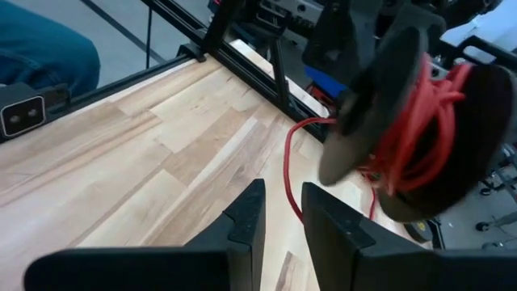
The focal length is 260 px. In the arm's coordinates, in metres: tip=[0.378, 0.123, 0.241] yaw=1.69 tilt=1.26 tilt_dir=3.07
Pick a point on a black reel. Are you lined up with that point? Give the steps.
Black reel: pixel (478, 121)
Going straight down, the gripper lands at: (285, 191)
Error right in the picture ≈ 0.030 m
Error up in the picture ≈ -0.005 m, ignoring height (the point only appears above the landing spot because of the viewpoint)
Picture right, in the arm's axes = (cos(yaw), sin(yaw)) = (cos(1.69), sin(1.69)) = (-0.119, 0.993)
Picture up, in the arm's axes = (-sin(yaw), cos(yaw)) = (-0.993, -0.119)
Move = error right × picture right + error up × picture up = 0.030 × (-0.119, 0.993) + (-0.005) × (-0.993, -0.119) = (0.001, 0.030) m
Goal = tip + move = (0.378, 0.123) + (0.001, 0.030) = (0.379, 0.153) m
Distance to move = √(0.001² + 0.030²) = 0.030 m
Lined up (within 0.02 m)? 0.030 ≥ 0.02, so no
